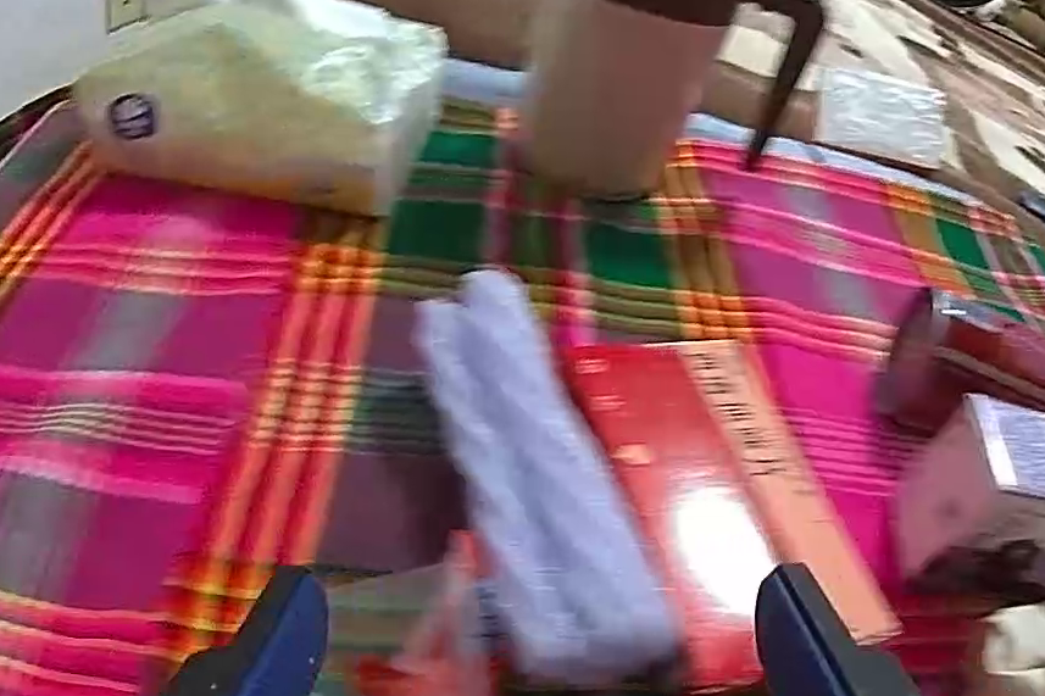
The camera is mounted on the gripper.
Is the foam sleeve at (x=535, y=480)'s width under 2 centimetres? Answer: no
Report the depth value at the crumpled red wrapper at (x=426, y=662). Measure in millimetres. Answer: about 136 millimetres
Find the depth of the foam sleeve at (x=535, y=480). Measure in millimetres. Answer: about 172 millimetres
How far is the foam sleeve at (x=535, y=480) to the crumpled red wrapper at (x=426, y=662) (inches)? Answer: about 2.1 inches
